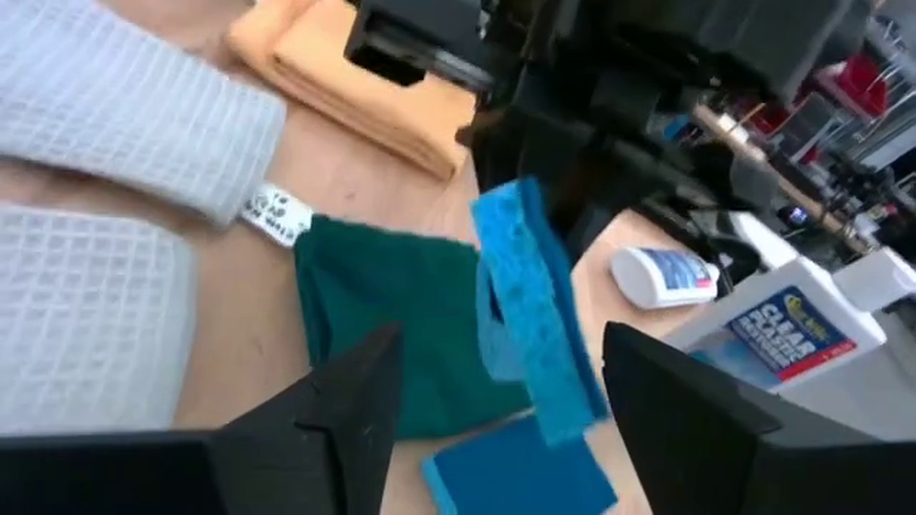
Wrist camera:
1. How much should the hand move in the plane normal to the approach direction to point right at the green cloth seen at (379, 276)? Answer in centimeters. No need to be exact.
Left 5 cm, then down 4 cm.
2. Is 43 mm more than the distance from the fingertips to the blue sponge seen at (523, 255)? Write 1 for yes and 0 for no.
1
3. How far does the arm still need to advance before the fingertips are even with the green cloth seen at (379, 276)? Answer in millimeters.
~132 mm.
